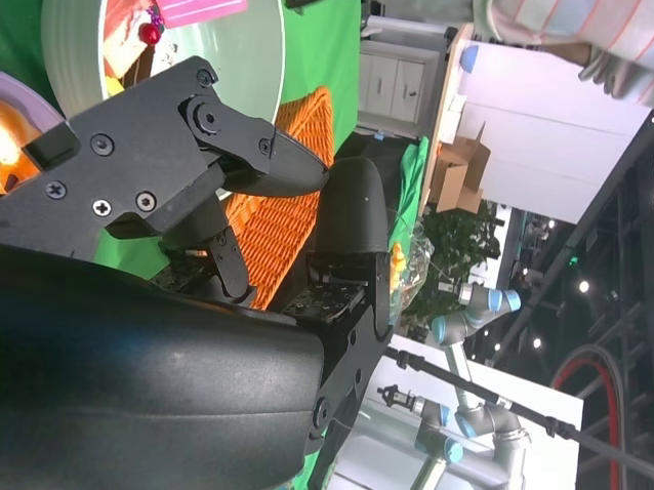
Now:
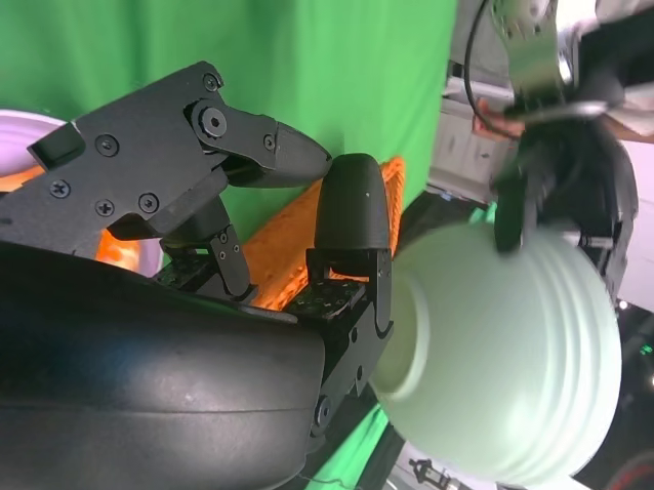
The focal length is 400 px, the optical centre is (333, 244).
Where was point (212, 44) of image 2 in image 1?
out of view
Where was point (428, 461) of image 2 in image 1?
[395, 386]
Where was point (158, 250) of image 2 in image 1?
hidden
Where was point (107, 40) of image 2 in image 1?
out of view
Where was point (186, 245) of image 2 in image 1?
on the gripper
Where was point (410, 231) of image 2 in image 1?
hidden
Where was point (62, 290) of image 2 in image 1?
on the gripper
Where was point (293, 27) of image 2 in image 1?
out of view
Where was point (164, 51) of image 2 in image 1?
out of view
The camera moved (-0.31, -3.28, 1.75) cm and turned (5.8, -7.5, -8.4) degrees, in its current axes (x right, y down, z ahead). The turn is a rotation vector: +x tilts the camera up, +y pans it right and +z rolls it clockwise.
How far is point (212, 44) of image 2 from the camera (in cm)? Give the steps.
Same point in image 1: out of view, so can't triangulate
Depth by eye ~ 28.4 cm
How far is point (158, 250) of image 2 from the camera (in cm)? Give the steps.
Same point in image 1: hidden, so can't triangulate
Depth by eye ~ 29.5 cm
